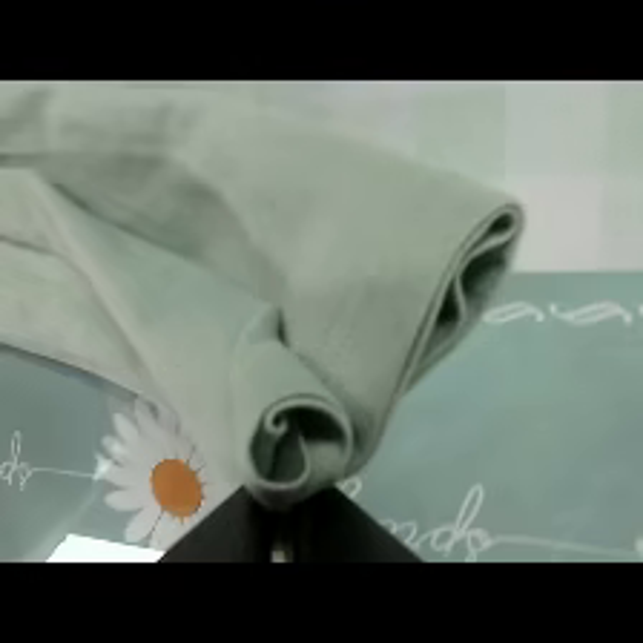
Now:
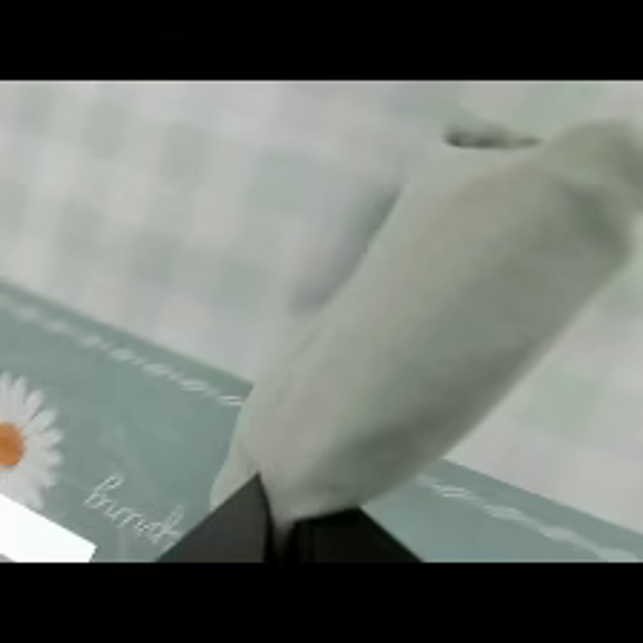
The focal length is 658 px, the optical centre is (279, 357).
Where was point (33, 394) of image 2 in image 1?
out of view
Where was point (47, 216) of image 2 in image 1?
out of view
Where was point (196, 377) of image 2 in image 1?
out of view
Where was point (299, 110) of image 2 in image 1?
out of view
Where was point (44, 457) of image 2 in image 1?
out of view
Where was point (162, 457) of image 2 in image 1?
out of view
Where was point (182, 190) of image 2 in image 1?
out of view
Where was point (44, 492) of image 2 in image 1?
out of view
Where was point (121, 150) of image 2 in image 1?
out of view
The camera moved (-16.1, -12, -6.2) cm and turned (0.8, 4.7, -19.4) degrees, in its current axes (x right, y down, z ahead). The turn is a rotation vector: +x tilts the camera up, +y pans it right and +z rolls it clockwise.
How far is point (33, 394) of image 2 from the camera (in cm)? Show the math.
Same point in image 1: out of view, so can't triangulate
Estimated depth ≈ 57.8 cm
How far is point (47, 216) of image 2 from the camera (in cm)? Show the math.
Same point in image 1: out of view, so can't triangulate
Estimated depth ≈ 54.8 cm
